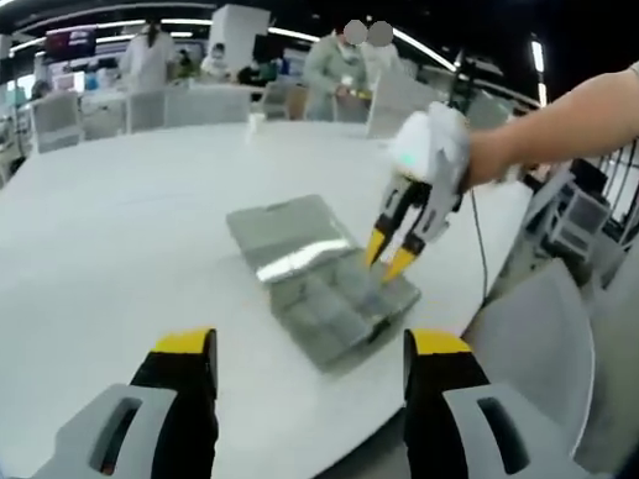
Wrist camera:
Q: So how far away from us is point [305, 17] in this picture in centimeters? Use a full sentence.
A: Measured from the camera, point [305, 17] is 344.4 centimetres away.
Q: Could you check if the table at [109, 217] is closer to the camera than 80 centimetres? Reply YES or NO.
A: YES
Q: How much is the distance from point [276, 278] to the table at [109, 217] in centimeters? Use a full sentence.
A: The segment joining point [276, 278] and the table at [109, 217] has a length of 37.0 centimetres.
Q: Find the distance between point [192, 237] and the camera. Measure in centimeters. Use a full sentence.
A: The distance between the lens and point [192, 237] is 40.1 centimetres.
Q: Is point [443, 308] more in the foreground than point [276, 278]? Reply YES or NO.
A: NO
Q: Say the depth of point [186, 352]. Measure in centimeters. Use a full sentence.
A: From the viewpoint of this photo, point [186, 352] is 8.1 centimetres away.
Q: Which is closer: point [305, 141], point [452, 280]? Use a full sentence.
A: Out of point [305, 141] and point [452, 280], closest to the camera is point [452, 280].
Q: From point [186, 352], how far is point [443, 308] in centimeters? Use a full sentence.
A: Going straight from point [186, 352] to point [443, 308] covers 38.3 centimetres.
